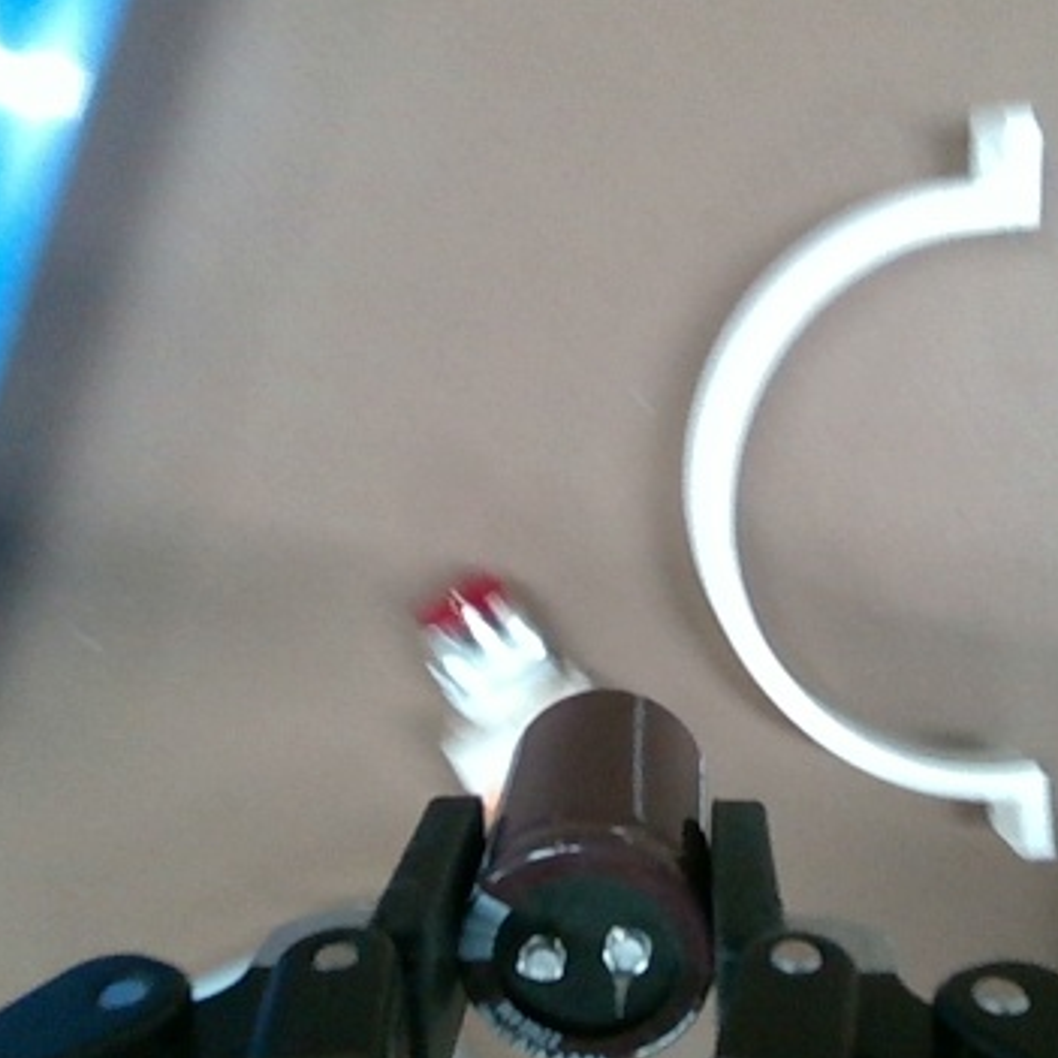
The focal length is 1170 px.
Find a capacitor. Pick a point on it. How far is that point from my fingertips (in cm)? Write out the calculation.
Where the fingertips would meet: at (593, 909), depth ≈ 16.4 cm
Capacitor: at (586, 929), depth ≈ 13.4 cm
Ahead = object depth - fingertip depth = 13.4 - 16.4 = -3.0 cm
Right of the fingertips ≈ 0.1 cm
Down from the fingertips ≈ -0.9 cm
Straight-line distance = sqrt(ahead^2 + right^2 + down^2) = sqrt((-3.0)^2 + 0.1^2 + (-0.9)^2) = 3.1 cm
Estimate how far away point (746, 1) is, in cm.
30.5
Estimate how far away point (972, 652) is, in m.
0.33
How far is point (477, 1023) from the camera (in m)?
0.33
